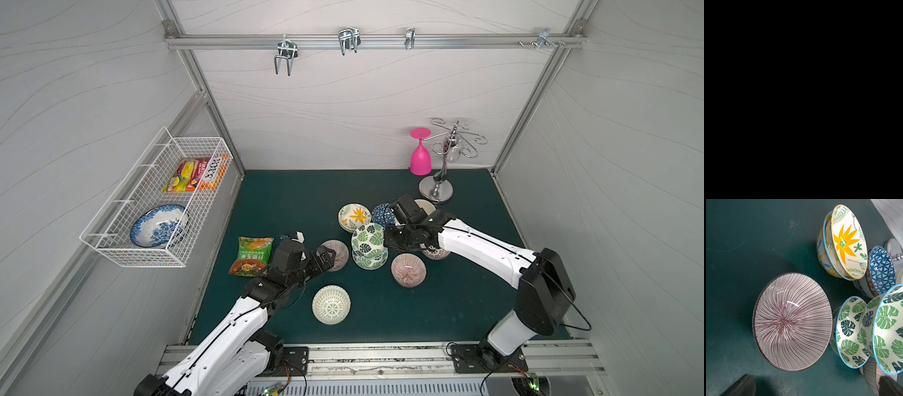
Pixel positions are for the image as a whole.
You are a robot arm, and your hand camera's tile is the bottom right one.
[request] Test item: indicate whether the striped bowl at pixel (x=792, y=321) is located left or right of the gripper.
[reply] It's left for the striped bowl at pixel (x=792, y=321).
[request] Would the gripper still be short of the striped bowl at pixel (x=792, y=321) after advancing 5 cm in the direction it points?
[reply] Yes.
